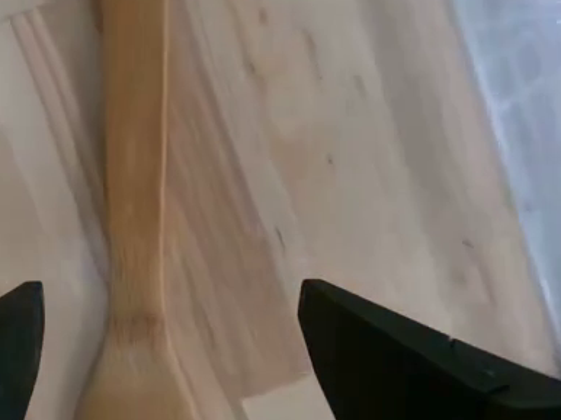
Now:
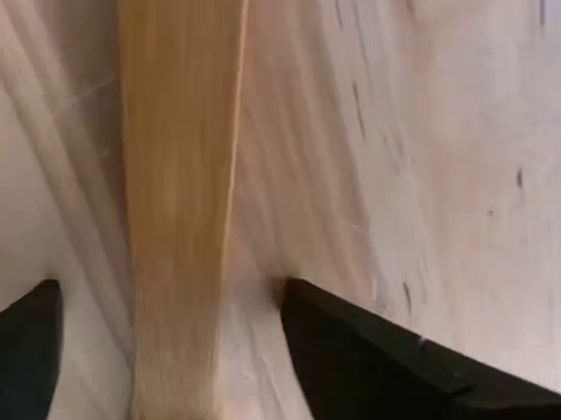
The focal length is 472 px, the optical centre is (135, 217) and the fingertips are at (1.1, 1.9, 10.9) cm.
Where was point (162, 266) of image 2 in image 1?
[126, 207]
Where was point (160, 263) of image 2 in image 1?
[125, 205]
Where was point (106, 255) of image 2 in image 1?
[90, 190]
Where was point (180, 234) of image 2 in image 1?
[137, 186]
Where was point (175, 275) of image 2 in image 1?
[134, 206]
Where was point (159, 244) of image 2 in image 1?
[124, 191]
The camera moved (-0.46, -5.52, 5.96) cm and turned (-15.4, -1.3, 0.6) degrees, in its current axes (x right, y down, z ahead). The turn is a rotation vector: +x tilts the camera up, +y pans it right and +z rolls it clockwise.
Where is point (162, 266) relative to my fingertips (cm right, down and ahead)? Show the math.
Match in image 1: (126, 207)
Lens distortion: small
Without the rotation = (126, 207) rotated by (15.4, 1.3, -0.6) degrees = (136, 76)
Shift in y = 76 − 266 = -190 px
Pixels from centre = 76 − 217 = -141 px
Depth = (focal length × move down − pixels from centre × move ahead) ÷ shift = (472 × (-5.52) − (-141) × 5.96) ÷ (-190) = (-2605.44 − (-840.36)) ÷ (-190) = -1765.08 ÷ (-190) = 9.3 cm
Right of the camera = (x − centre x) × depth ÷ focal length = (162 − 135) × 9.3 ÷ 472 = 0.5 cm
Down from the camera = (y − centre y) × depth ÷ focal length = (266 − 217) × 9.3 ÷ 472 = 1.0 cm
Offset = (right, down, depth) − fingertips = (0.5, 1.0, 9.3) − (1.1, 1.9, 10.9) = (-0.6, -0.9, -1.6) cm
Between the fingers? maybe
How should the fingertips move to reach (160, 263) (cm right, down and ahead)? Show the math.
Match in image 1: (125, 205)
Lens distortion: small
Without the rotation = (125, 205) rotated by (15.4, 1.3, -0.6) degrees = (135, 74)
Shift in y = 74 − 263 = -189 px
Pixels from centre = 74 − 217 = -143 px
Depth = (focal length × move down − pixels from centre × move ahead) ÷ shift = (472 × (-5.52) − (-143) × 5.96) ÷ (-189) = (-2605.44 − (-852.28)) ÷ (-189) = -1753.16 ÷ (-189) = 9.3 cm
Right of the camera = (x − centre x) × depth ÷ focal length = (160 − 135) × 9.3 ÷ 472 = 0.5 cm
Down from the camera = (y − centre y) × depth ÷ focal length = (263 − 217) × 9.3 ÷ 472 = 0.9 cm
Offset = (right, down, depth) − fingertips = (0.5, 0.9, 9.3) − (1.1, 1.9, 10.9) = (-0.6, -1.0, -1.6) cm
Between the fingers? maybe
